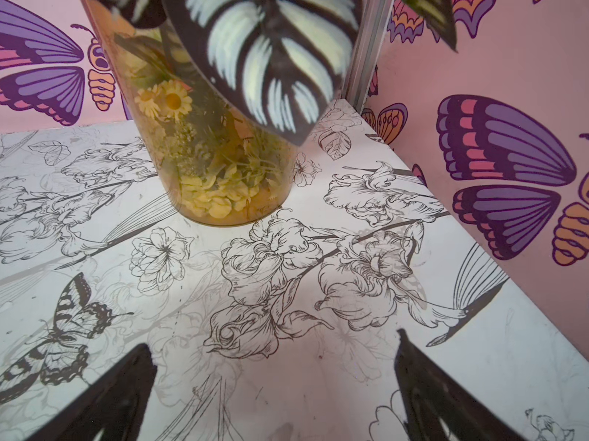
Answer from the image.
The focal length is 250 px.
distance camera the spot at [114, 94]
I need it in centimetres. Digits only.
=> 35.1
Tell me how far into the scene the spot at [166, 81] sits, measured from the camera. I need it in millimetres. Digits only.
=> 154
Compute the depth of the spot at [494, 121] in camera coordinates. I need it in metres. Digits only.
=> 0.273
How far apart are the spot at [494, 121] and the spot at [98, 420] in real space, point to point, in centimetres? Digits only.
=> 36.2
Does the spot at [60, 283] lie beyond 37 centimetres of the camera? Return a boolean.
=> false
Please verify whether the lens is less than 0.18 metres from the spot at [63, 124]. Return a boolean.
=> false
